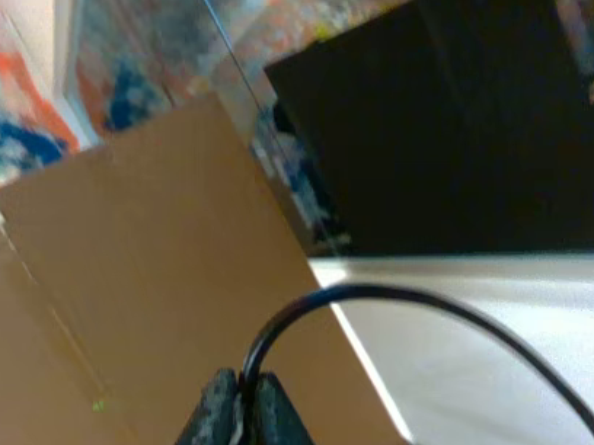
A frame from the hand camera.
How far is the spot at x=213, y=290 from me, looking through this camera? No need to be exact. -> 0.77 metres.
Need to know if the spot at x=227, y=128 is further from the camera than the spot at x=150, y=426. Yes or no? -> Yes.
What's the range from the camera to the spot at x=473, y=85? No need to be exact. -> 0.97 metres.
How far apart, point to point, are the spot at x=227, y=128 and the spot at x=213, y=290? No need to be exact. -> 0.28 metres.
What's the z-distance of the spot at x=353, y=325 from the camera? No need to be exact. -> 0.88 metres.
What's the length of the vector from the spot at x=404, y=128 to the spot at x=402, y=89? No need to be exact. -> 0.08 metres.
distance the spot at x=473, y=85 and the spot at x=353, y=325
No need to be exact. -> 0.53 metres.
